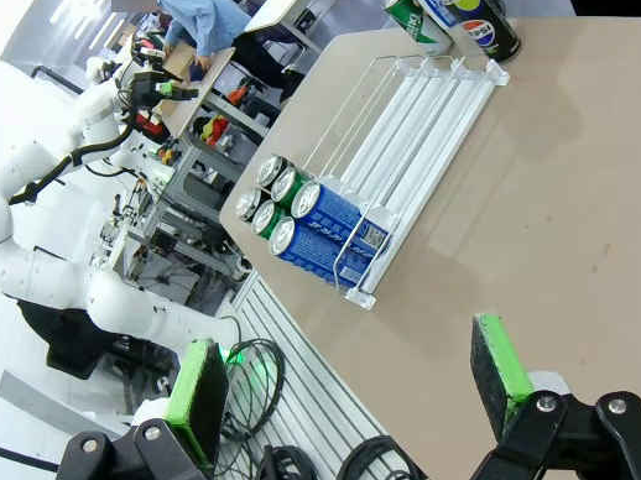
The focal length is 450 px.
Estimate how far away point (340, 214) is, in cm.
54.7
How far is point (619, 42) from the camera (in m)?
0.489
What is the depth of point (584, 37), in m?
0.536
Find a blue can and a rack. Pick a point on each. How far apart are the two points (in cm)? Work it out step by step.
Blue can: pixel (321, 209), depth ≈ 53.1 cm
Rack: pixel (408, 114), depth ≈ 72.7 cm
Gap in the image plane ≈ 19.7 cm
Depth gap = 72.7 - 53.1 = 19.6 cm
Total distance = √(gap in the image plane² + depth gap²) = √(19.7² + 19.6²) = 27.8 cm
